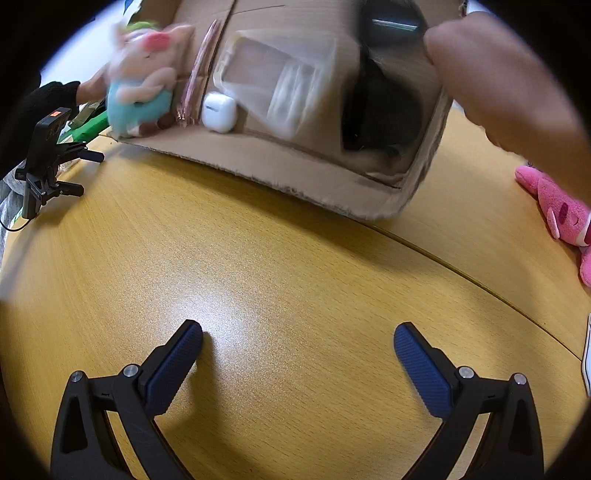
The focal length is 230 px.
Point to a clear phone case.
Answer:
(273, 81)

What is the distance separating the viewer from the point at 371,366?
0.103m

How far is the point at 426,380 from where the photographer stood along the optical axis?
7.0 cm

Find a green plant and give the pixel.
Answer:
[88,127]

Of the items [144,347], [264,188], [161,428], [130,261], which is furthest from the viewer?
[264,188]

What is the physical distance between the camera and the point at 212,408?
0.090 m

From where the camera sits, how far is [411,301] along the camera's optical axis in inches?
4.92

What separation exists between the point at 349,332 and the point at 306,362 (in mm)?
28

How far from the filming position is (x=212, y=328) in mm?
116

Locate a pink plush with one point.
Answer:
[561, 206]

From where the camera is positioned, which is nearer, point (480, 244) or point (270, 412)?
point (270, 412)

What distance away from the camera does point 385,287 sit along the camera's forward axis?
0.131 metres

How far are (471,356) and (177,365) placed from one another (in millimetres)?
160

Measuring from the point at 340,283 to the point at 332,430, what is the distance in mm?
84

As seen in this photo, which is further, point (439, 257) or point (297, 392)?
point (439, 257)

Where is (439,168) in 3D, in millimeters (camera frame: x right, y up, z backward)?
(173, 104, -222)

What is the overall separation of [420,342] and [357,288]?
53mm

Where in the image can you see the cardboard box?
(295,173)

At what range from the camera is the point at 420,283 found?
132mm

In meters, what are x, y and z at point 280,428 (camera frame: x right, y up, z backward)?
(-0.008, -0.082, -0.085)

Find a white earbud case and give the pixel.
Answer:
[218,112]

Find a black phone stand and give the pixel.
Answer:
(44, 155)

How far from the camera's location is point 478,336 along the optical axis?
10.6cm
